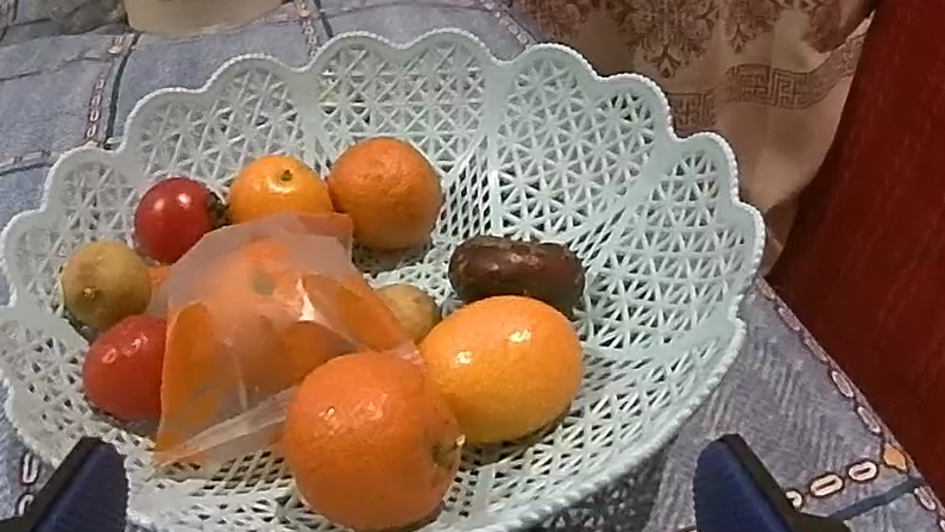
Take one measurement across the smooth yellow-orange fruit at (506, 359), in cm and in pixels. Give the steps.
Real span ~ 3.6 cm
Opposite edges: (473, 304), (546, 426)
Apparent span = sqrt((546 - 473)**2 + (426 - 304)**2) = 142 px
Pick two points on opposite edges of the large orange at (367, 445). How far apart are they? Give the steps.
Real span ~ 3.5 cm
Opposite edges: (295, 480), (448, 408)
Apparent span = sqrt((448 - 295)**2 + (480 - 408)**2) = 169 px
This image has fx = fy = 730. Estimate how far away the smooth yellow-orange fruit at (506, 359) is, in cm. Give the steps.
Distance from the camera = focal length * real span / apparent span = 730 * 3.6 / 142 = 18.5 cm
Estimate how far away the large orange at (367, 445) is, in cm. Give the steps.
Distance from the camera = focal length * real span / apparent span = 730 * 3.5 / 169 = 15.1 cm
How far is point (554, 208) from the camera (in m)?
0.255
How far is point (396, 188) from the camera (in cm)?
24.1
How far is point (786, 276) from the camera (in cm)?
106.8
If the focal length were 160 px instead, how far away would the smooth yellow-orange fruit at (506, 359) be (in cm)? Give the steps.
Distance from the camera = focal length * real span / apparent span = 160 * 3.6 / 142 = 4.1 cm
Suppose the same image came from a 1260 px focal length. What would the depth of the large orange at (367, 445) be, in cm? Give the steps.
Distance from the camera = focal length * real span / apparent span = 1260 * 3.5 / 169 = 26.1 cm
